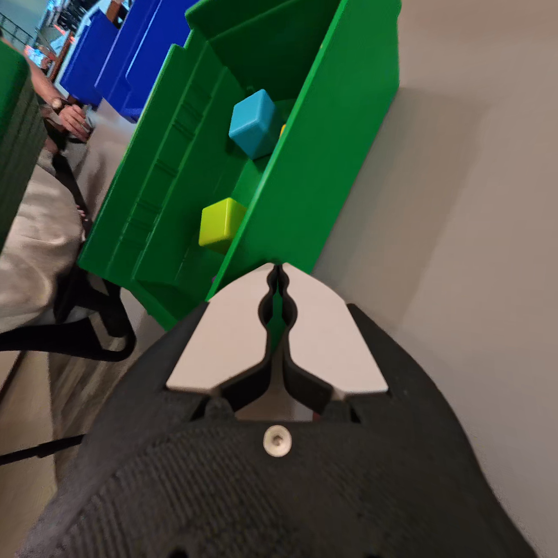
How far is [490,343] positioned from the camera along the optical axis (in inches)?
5.12

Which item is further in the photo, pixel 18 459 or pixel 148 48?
pixel 18 459

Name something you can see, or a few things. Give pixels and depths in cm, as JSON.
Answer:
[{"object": "blue cube", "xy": [253, 123], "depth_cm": 22.3}]

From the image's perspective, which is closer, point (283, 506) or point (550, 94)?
point (283, 506)

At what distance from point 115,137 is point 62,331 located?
1.945 ft

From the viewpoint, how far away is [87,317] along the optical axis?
81.0 cm

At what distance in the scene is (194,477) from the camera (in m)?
0.045

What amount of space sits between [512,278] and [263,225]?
5.61 inches

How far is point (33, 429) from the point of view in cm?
236.2

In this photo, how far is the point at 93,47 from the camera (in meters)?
0.818

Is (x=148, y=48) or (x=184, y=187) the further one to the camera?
(x=148, y=48)

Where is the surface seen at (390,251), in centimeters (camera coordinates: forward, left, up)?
(17.1, -8.2, 2.0)

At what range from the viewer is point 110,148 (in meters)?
0.668

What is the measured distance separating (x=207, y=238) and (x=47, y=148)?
0.722 m

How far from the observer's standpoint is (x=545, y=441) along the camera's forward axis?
0.365 ft

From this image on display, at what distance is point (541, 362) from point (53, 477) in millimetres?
3090

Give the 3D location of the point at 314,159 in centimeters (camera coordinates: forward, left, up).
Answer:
(14.0, -2.1, 7.2)

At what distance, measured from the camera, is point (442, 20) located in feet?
0.628
